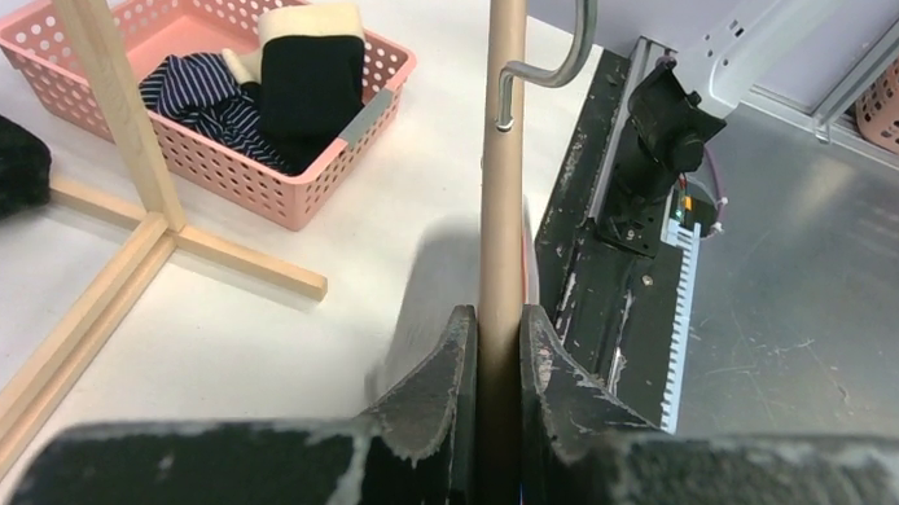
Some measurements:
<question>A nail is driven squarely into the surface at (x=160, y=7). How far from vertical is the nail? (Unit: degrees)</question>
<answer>85 deg.</answer>
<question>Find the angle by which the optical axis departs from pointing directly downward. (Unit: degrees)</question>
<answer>35 deg.</answer>
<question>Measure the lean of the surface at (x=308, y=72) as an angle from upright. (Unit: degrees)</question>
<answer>66 deg.</answer>
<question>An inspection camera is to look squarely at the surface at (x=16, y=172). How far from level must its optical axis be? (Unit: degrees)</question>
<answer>58 deg.</answer>
